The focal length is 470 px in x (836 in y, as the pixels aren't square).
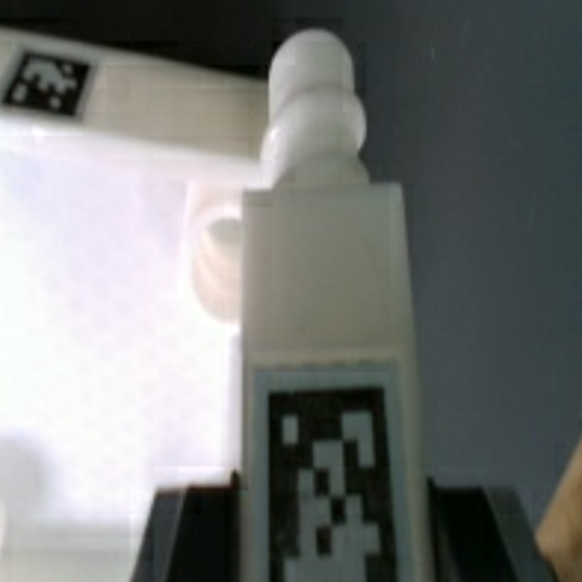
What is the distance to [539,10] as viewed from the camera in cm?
16.2

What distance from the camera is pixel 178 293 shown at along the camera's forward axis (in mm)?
192

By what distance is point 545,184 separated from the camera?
190mm

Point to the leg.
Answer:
(326, 302)

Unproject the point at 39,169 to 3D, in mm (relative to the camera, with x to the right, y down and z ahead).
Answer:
(-88, -24, 166)

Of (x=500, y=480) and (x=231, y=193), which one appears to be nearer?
(x=231, y=193)

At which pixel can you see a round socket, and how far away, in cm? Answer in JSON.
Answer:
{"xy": [220, 243], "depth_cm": 16.7}

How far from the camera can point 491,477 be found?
26.0cm

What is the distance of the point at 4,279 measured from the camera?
0.182 m

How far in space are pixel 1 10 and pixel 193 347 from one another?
97 millimetres

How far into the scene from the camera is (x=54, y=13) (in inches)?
5.85

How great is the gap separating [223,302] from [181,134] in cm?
3.8

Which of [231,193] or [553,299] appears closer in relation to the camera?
[231,193]

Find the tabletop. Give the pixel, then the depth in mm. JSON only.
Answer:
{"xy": [84, 273], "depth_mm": 184}

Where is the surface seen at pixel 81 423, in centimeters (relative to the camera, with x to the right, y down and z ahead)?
(-9.4, 3.4, 21.3)

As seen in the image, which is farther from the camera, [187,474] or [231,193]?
[187,474]

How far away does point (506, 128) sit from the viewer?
179 mm

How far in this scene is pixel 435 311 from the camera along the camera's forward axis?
21.0 centimetres

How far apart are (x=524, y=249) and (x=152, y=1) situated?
16.1cm
